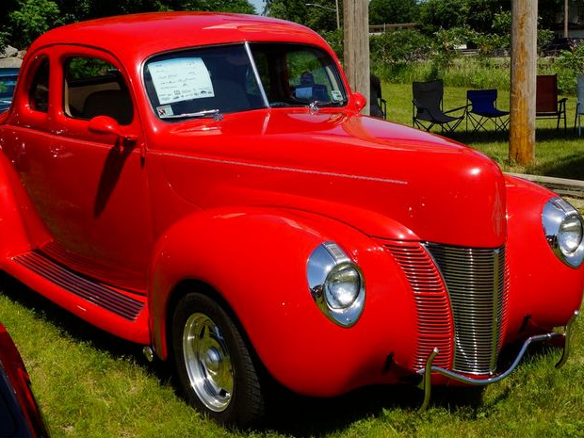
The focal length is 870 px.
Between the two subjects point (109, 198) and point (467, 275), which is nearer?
point (467, 275)

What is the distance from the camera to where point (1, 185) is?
5686mm

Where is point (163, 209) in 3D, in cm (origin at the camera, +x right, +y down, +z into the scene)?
(-65, -5, 438)

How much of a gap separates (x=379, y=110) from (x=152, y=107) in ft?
23.2

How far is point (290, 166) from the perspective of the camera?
12.8 feet

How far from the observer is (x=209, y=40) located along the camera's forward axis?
15.6 ft

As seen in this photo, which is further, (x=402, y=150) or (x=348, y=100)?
(x=348, y=100)

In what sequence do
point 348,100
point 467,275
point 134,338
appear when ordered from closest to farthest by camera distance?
point 467,275 → point 134,338 → point 348,100

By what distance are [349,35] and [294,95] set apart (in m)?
3.60

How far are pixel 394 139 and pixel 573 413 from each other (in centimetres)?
149

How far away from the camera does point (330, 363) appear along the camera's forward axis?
337cm

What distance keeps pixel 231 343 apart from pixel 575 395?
172 centimetres

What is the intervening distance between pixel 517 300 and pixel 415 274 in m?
0.67

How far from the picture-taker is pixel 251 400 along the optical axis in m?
3.65

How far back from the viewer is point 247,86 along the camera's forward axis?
472cm

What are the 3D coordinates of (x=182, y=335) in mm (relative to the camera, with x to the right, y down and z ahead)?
(-498, 530, 3951)

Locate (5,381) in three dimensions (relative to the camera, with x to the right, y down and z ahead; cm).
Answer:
(-87, 49, 262)

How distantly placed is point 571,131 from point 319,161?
37.8ft

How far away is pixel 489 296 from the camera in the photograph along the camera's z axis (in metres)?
3.70

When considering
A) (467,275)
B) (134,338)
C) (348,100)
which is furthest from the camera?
(348,100)

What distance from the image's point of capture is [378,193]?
367cm

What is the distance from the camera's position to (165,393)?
14.2 feet
